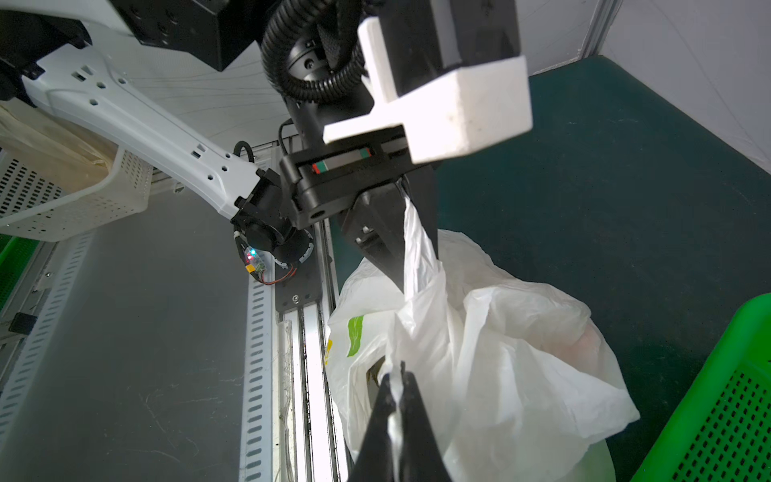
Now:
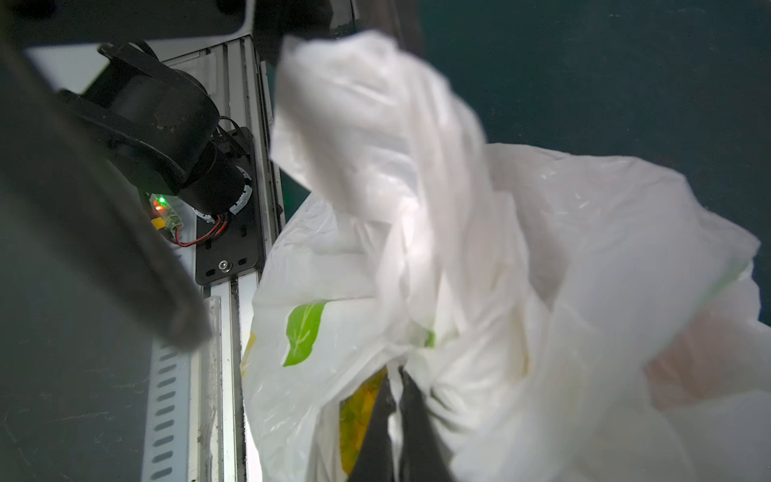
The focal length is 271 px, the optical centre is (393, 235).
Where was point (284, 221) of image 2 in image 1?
[336, 268]
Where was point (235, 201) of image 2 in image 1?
[303, 254]
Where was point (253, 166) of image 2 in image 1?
[313, 229]
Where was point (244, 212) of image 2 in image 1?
[308, 262]
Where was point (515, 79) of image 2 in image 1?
[499, 170]
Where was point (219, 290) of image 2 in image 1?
[290, 316]
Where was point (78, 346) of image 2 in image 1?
[194, 352]
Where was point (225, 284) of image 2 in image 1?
[294, 311]
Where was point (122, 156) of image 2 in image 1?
[256, 232]
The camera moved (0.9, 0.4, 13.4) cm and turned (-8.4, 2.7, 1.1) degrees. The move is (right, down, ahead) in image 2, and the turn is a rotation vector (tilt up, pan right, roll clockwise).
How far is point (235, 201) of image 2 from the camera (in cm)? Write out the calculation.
Same point in image 1: (303, 254)
Lens distortion: small
Without the rotation = (303, 254) rotated by (8.4, -2.7, -1.1) degrees = (289, 216)
Disparity in x = 289 - 235 = 54 px
Pixels from centre = 289 - 393 = -104 px
Depth = (focal length · move right - pixels from centre · move ahead) / disparity = (271 · 0.9 - (-104) · 13.4) / 54 = (243.9 - (-1393.6)) / 54 = 1637.5 / 54 = 30.3 cm
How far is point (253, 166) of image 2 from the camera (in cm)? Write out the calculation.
Same point in image 1: (313, 229)
Lens distortion: small
Without the rotation = (313, 229) rotated by (8.4, -2.7, -1.1) degrees = (297, 190)
Disparity in x = 297 - 253 = 44 px
Pixels from centre = 297 - 393 = -96 px
Depth = (focal length · move right - pixels from centre · move ahead) / disparity = (271 · 0.9 - (-96) · 13.4) / 44 = (243.9 - (-1286.4)) / 44 = 1530.3 / 44 = 34.8 cm
